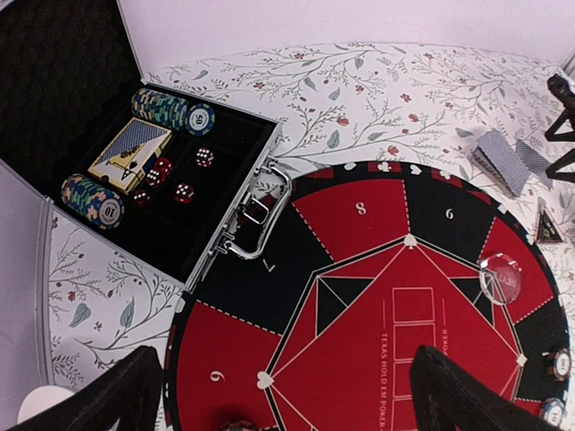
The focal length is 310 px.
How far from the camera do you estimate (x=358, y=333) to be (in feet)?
0.877

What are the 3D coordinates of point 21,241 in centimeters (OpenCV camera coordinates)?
(-34.4, 3.8, 29.6)

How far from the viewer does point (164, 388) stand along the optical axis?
23.9 centimetres

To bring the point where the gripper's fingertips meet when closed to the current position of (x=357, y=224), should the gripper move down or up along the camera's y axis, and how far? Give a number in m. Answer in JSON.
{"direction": "up", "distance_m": 0.038}

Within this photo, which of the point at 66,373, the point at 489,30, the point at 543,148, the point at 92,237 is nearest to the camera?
the point at 66,373

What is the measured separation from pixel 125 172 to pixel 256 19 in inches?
11.17

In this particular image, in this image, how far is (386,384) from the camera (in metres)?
0.245

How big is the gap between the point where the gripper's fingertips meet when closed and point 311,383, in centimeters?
18.6

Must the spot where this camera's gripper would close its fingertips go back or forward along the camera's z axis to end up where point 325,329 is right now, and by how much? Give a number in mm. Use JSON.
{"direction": "forward", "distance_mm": 175}

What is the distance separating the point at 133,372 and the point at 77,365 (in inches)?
10.36

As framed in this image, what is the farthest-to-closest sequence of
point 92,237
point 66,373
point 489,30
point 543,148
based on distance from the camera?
1. point 489,30
2. point 543,148
3. point 92,237
4. point 66,373

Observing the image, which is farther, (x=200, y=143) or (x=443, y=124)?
(x=443, y=124)

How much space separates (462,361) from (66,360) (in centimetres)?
41.5

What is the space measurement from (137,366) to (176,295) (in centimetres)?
21.3

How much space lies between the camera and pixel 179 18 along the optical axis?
0.350 metres

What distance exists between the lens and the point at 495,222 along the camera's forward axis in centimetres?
32.0

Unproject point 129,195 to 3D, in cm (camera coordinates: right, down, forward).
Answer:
(-16.6, -1.8, 30.1)

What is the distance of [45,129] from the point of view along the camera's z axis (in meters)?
0.250

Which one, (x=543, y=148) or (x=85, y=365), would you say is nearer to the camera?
(x=85, y=365)

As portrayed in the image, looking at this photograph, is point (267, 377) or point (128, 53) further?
point (128, 53)

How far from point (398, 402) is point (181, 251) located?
253mm

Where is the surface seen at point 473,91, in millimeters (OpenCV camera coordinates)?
(321, -205, 424)

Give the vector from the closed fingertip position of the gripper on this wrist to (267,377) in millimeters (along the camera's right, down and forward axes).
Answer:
(-16, 97, 155)

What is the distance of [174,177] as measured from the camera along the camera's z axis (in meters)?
0.319

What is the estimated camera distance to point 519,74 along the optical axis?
1.533 feet

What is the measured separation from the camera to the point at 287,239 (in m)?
0.305

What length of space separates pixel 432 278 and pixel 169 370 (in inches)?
10.92
